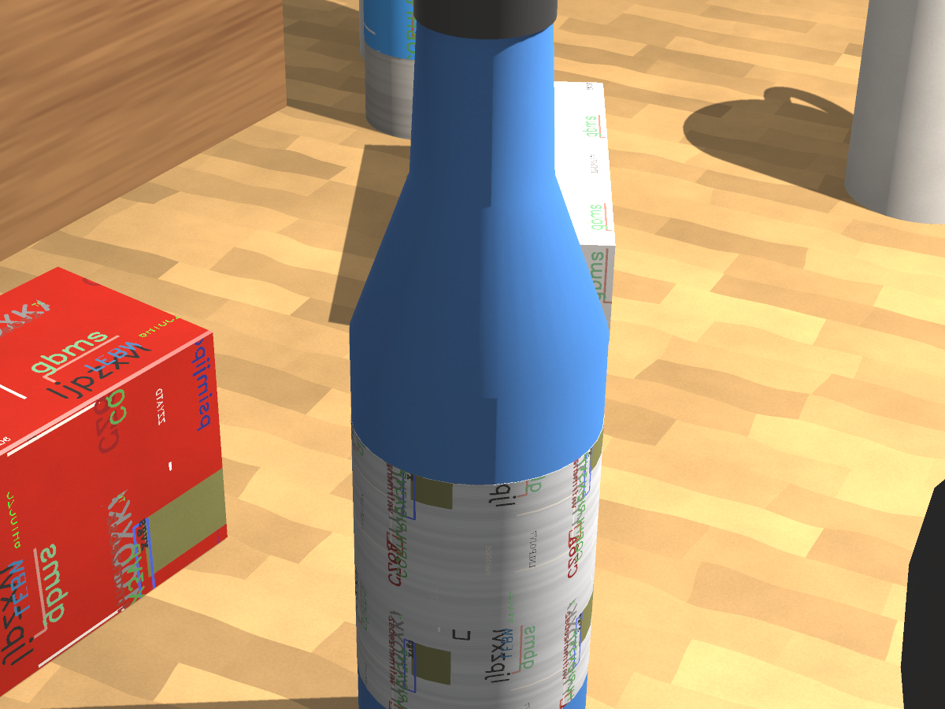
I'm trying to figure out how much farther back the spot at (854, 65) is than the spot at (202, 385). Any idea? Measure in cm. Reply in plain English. From the camera, the spot at (854, 65) is more distant than the spot at (202, 385) by 38.9 centimetres.
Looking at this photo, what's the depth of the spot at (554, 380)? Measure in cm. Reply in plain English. Looking through the camera, the spot at (554, 380) is about 38.7 centimetres away.
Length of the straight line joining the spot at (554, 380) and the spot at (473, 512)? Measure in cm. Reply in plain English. The vector from the spot at (554, 380) to the spot at (473, 512) has a length of 3.7 centimetres.
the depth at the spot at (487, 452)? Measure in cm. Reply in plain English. The distance between the lens and the spot at (487, 452) is 39.0 centimetres.
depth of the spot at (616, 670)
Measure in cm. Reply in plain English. The estimated depth of the spot at (616, 670) from the camera is 51.4 centimetres.
